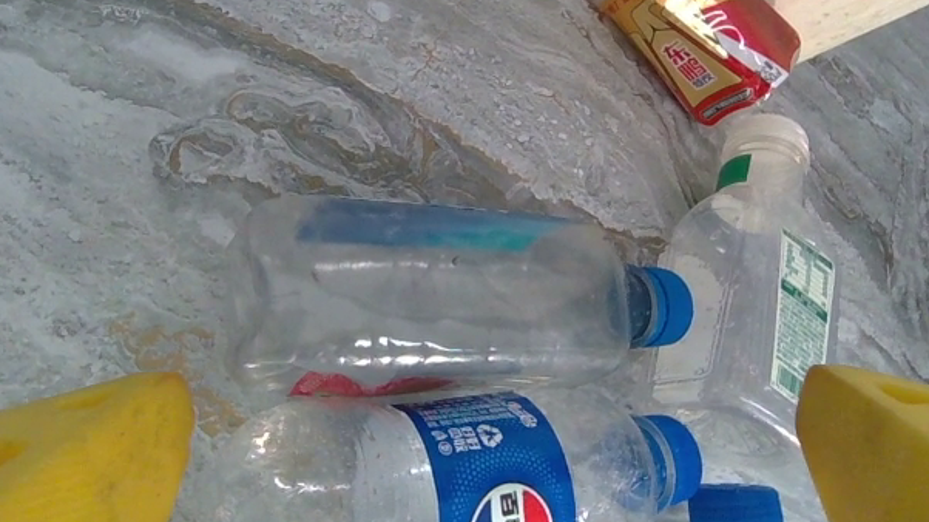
Input: If the image were flipped vertically, which would be further left, the blue-label bottle @ (x=476, y=484) or the red-label bottle @ (x=692, y=20)?
(a) the red-label bottle (b) the blue-label bottle
Output: (b) the blue-label bottle
Input: If a tool must reach the blue-label bottle @ (x=476, y=484) from the side facing the white-cap bottle @ (x=753, y=283), is that left or right, from the camera's view?
(a) right (b) left
Output: (a) right
Input: Which would a lidar pulse from the camera bounce back from sooner: the white-cap bottle @ (x=753, y=283) or the blue-label bottle @ (x=476, y=484)?
(a) the white-cap bottle (b) the blue-label bottle
Output: (b) the blue-label bottle
Input: If the gripper always grabs whichever remaining object is closest to the camera, would it grab the white-cap bottle @ (x=753, y=283) earlier than the blue-label bottle @ (x=476, y=484)?
(a) yes (b) no
Output: (b) no
Input: If this photo were flipped upside down, would the blue-label bottle @ (x=476, y=484) appear below the red-label bottle @ (x=692, y=20)?
(a) yes (b) no
Output: (b) no
